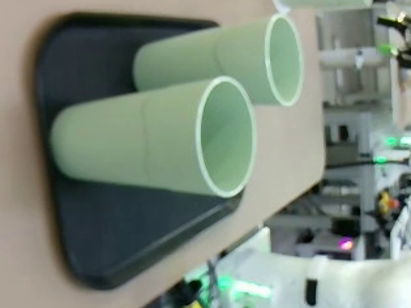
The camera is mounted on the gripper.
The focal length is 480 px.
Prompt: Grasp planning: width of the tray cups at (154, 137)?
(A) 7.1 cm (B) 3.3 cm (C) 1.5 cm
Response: (A) 7.1 cm

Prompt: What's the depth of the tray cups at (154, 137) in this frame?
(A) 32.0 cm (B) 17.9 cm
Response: (A) 32.0 cm

